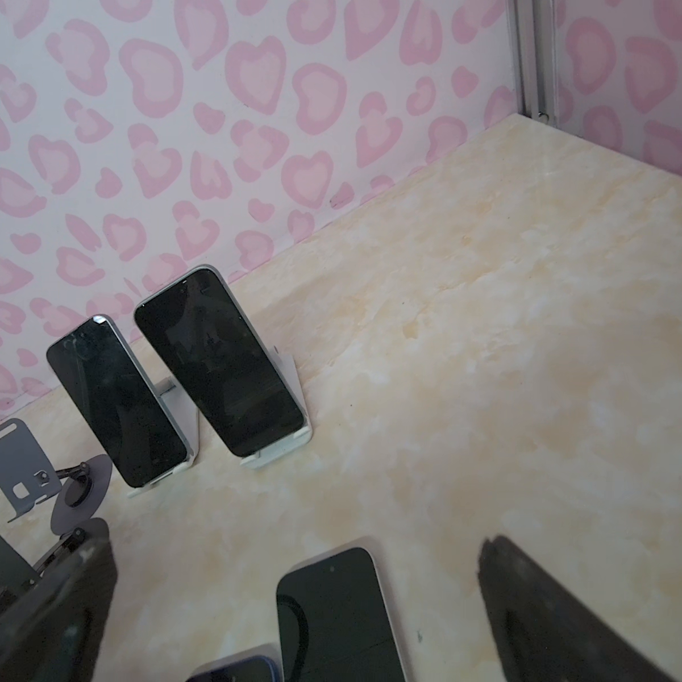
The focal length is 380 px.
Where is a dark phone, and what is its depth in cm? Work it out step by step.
Pixel: (192, 323)
Edges: (169, 286), (271, 443)
Apparent span = √((271 - 169)² + (443 - 286)²) = 187 px
Actual span ≈ 14.3 cm
Depth = focal length × actual span / apparent span = 380 × 14.3 / 187 = 29.1 cm
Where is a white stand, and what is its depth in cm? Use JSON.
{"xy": [283, 446], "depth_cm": 32.2}
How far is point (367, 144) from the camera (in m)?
0.514
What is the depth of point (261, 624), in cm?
25.5
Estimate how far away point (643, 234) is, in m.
0.295
